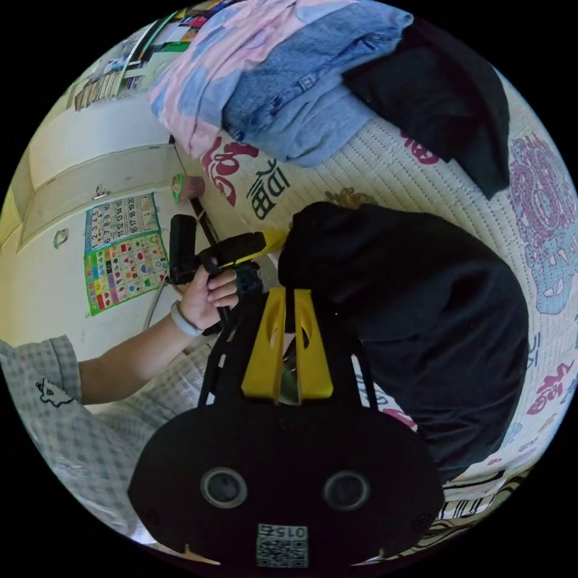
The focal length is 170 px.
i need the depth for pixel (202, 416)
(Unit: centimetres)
4.5 cm
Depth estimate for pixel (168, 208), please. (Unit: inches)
43.6 in
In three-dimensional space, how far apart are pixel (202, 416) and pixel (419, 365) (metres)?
0.209 m
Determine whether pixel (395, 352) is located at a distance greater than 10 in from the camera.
nope
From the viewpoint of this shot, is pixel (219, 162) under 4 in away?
nope
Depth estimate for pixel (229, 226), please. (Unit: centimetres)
109.5 cm
